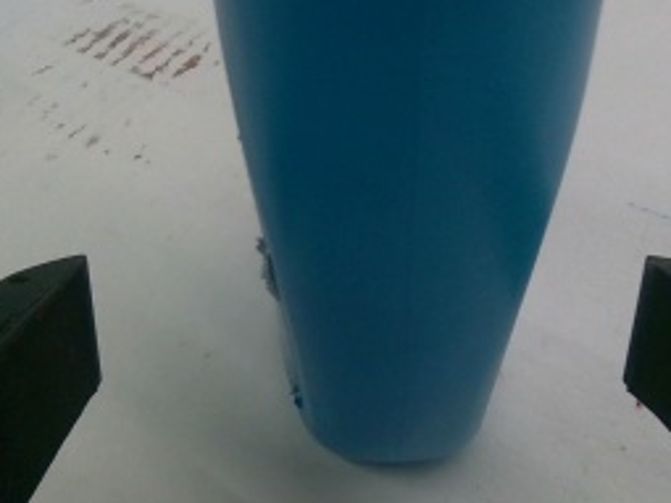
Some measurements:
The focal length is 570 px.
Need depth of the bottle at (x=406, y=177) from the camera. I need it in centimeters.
6.4 centimeters
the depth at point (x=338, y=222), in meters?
0.070 meters
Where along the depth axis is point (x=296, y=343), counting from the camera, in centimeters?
9.7 centimeters
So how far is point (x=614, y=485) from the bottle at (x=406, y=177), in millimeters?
99 millimeters
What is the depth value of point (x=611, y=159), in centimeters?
18.7 centimeters
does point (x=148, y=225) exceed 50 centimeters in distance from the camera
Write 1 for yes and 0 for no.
0
